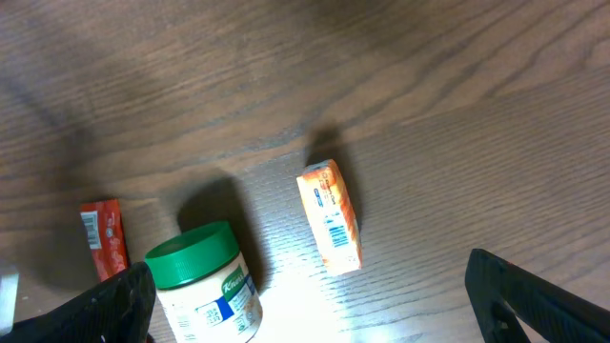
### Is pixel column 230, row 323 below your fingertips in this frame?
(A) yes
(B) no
(A)

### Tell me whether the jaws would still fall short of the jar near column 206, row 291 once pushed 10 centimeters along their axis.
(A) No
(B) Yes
(A)

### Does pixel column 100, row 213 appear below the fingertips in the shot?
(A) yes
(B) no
(B)

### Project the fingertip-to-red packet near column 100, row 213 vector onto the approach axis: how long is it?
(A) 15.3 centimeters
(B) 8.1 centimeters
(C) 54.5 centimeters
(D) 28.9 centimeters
(A)

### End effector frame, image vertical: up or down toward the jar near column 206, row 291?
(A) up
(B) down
(B)

